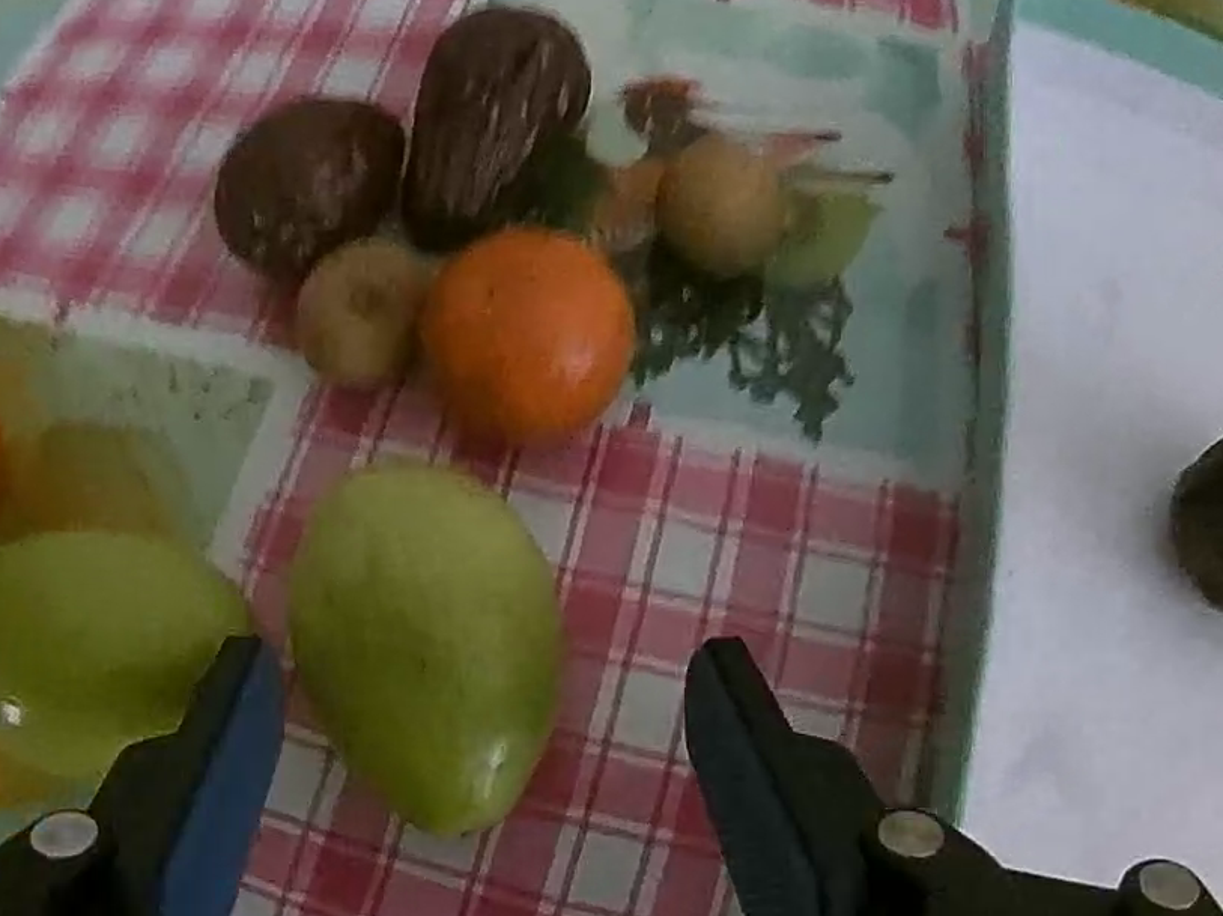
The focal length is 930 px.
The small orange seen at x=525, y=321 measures 3 centimeters across.
